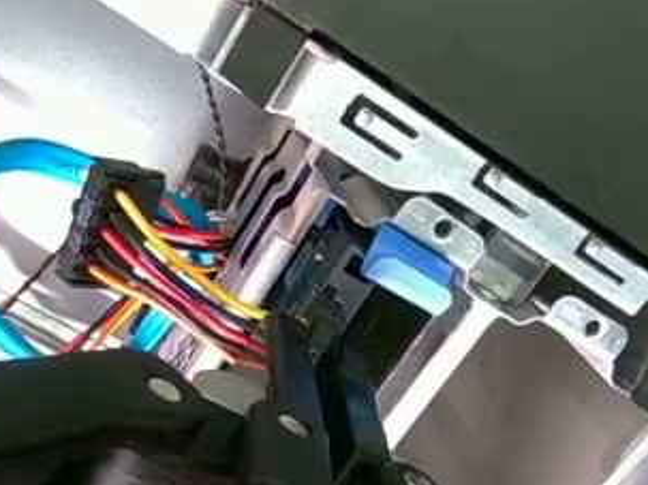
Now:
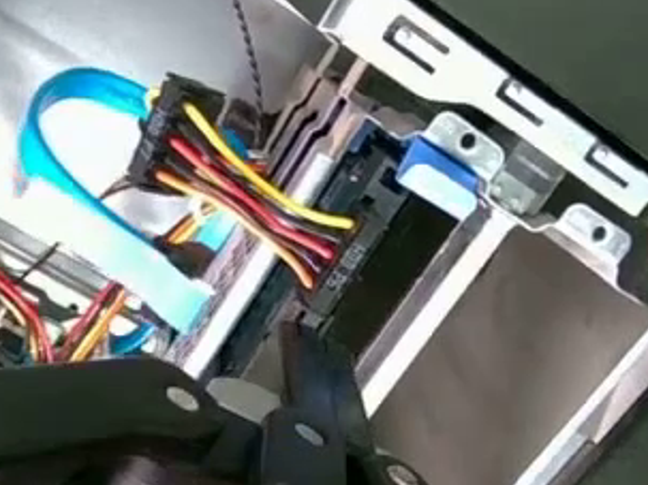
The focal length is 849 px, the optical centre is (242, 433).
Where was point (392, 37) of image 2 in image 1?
[351, 120]
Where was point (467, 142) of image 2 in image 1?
[441, 229]
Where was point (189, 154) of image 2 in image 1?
[121, 247]
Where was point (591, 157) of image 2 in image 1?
[582, 251]
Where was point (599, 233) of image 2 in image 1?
[593, 327]
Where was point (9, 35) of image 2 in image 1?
out of view
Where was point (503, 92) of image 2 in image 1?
[481, 181]
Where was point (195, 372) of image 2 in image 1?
hidden
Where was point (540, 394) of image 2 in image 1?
[529, 475]
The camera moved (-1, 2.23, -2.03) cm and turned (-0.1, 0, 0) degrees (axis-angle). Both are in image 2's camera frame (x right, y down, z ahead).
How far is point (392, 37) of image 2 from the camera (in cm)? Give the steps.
In image 1: (351, 120)
Lens distortion: small
With the camera's turn undone = (351, 120) rotated by (0.1, 0, 0) degrees = (351, 118)
Shift in y = 118 - 37 = 81 px
Pixels from centre = 118 - 433 = -315 px
Depth = (focal length * move down - pixels from centre * move ahead) / shift = (849 * 2.23 - (-315) * (-2.03)) / 81 = (1893.27 - 639.45) / 81 = 1253.82 / 81 = 15.5 cm
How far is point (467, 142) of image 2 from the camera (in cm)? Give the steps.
In image 1: (441, 229)
Lens distortion: small
With the camera's turn undone = (441, 229) rotated by (0.1, 0, 0) degrees = (441, 227)
Shift in y = 227 - 142 = 85 px
Pixels from centre = 227 - 433 = -206 px
Depth = (focal length * move down - pixels from centre * move ahead) / shift = (849 * 2.23 - (-206) * (-2.03)) / 85 = (1893.27 - 418.18) / 85 = 1475.09 / 85 = 17.4 cm
